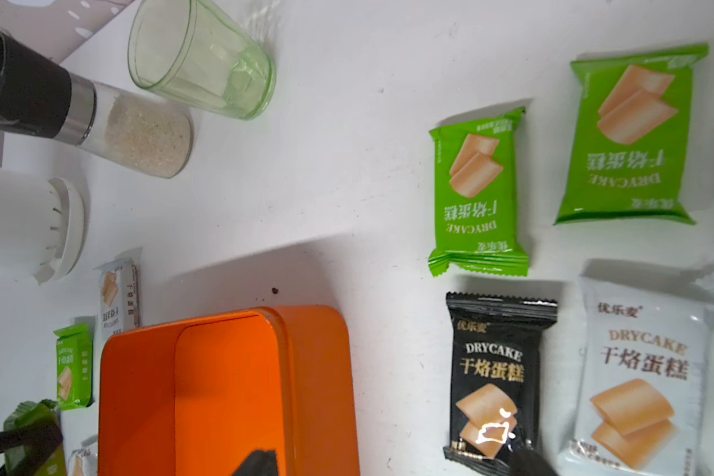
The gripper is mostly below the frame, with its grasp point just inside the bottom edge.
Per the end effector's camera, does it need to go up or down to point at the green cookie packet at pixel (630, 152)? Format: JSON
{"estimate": "up"}
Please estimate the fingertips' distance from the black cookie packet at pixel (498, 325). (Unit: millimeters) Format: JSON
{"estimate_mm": 107}
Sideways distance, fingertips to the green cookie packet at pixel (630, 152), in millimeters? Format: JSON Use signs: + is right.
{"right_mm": 105}
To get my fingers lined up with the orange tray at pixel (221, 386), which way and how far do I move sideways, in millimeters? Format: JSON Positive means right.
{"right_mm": -132}
